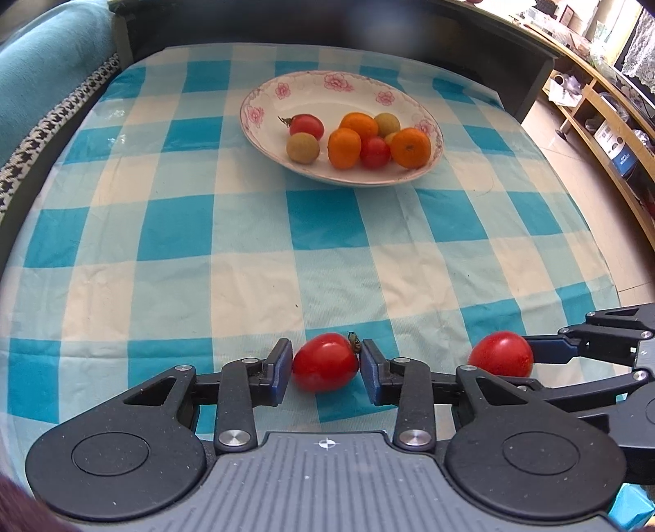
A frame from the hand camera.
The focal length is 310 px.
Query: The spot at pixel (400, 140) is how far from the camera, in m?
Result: 0.215
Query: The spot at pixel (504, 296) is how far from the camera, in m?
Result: 0.211
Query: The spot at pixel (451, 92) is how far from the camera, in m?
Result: 0.353
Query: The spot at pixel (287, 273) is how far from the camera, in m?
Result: 0.198
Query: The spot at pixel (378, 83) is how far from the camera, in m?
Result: 0.281
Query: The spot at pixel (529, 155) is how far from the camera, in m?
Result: 0.307
